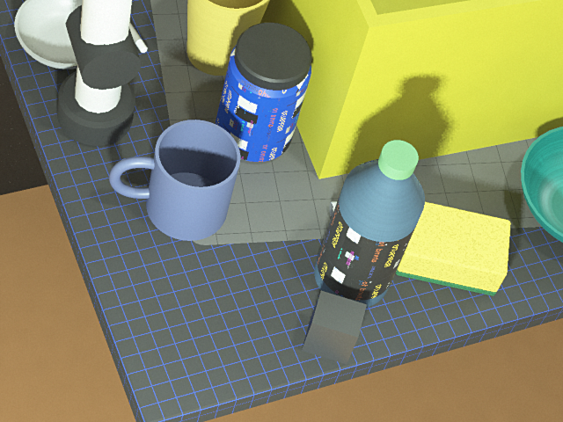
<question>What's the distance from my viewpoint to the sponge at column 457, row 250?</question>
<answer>Seen from the camera, the sponge at column 457, row 250 lies at a depth of 1.38 m.</answer>
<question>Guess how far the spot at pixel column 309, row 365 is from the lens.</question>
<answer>Relative to the camera, the spot at pixel column 309, row 365 sits at a depth of 1.33 m.</answer>
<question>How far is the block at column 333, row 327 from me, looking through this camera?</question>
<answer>The distance between the lens and the block at column 333, row 327 is 1.30 m.</answer>
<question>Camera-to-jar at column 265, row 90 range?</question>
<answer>The distance between the lens and the jar at column 265, row 90 is 1.35 m.</answer>
